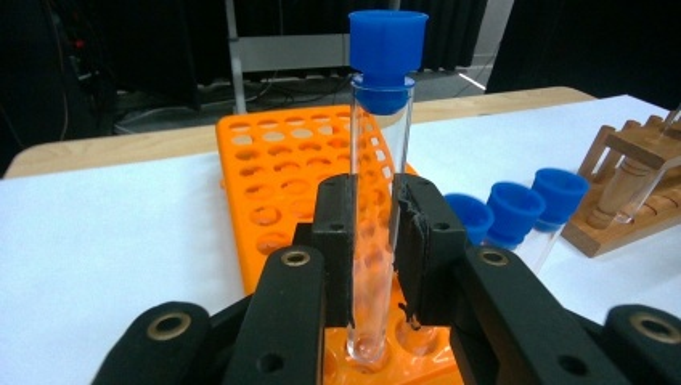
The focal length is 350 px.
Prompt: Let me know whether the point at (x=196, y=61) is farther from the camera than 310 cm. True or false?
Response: False.

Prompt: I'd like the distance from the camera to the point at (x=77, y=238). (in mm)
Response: 236 mm.

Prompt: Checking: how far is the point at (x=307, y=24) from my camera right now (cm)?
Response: 187.4 cm.

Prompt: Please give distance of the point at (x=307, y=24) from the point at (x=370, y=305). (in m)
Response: 2.020 m.

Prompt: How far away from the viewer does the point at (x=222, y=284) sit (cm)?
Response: 21.4 cm.

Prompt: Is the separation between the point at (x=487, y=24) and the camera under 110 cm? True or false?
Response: False.

